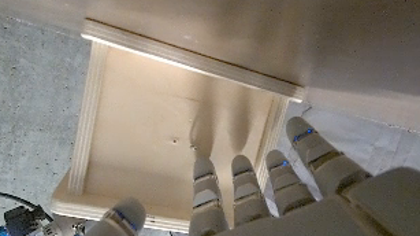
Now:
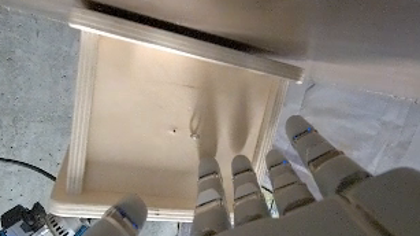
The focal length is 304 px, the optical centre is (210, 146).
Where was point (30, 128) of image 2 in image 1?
[29, 136]
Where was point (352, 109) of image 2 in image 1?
[346, 133]
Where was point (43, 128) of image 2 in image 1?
[41, 137]
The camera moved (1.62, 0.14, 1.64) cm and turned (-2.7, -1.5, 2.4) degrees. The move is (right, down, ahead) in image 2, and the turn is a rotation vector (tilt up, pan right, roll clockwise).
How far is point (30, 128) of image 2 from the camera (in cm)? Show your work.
In image 1: (29, 136)
Lens distortion: small
Corrected for the turn = (29, 136) rotated by (2.7, 1.5, -2.4) degrees = (39, 129)
Disparity in x = 39 - 30 = 9 px, too small to triangulate
Depth by eye ≈ 89.3 cm
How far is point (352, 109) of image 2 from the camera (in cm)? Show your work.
In image 1: (346, 133)
Lens distortion: small
Corrected for the turn = (346, 133) rotated by (2.7, 1.5, -2.4) degrees = (355, 112)
Disparity in x = 355 - 352 = 3 px, too small to triangulate
Depth by eye ≈ 70.7 cm
